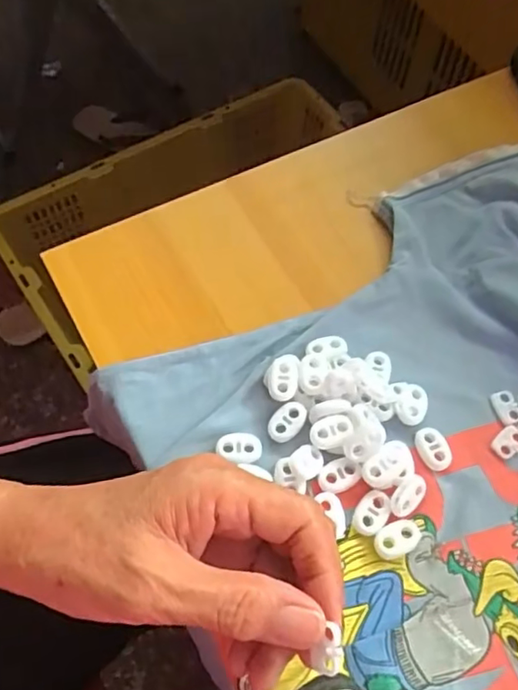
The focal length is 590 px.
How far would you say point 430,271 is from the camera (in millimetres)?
343

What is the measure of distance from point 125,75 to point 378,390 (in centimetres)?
104.9

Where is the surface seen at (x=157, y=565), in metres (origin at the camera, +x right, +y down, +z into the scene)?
(-0.036, 0.077, 0.204)

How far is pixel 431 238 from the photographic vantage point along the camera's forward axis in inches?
13.89

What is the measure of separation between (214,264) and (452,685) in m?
0.26

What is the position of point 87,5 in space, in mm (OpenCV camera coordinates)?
(-291, -575, 1050)

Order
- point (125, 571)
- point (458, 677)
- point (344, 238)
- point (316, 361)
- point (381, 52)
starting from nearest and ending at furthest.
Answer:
point (125, 571) < point (458, 677) < point (316, 361) < point (344, 238) < point (381, 52)

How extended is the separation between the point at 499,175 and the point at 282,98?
1.650 ft

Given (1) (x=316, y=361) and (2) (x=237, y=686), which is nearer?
(2) (x=237, y=686)

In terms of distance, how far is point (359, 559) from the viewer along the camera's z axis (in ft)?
0.89

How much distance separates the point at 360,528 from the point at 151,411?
0.394ft

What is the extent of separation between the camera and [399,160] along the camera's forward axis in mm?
398

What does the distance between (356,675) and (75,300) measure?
0.25 m

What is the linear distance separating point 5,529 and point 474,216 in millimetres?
305

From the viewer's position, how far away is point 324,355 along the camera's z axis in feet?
1.02

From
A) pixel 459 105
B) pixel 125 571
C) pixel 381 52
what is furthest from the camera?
pixel 381 52

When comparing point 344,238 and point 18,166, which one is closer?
point 344,238

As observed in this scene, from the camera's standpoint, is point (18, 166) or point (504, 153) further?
point (18, 166)

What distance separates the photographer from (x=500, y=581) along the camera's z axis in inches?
10.55

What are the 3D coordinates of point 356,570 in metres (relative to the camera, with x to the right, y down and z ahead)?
(0.046, 0.106, 0.269)

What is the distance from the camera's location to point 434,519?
0.28m

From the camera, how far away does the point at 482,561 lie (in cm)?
27.2

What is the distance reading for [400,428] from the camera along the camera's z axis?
30.2 centimetres
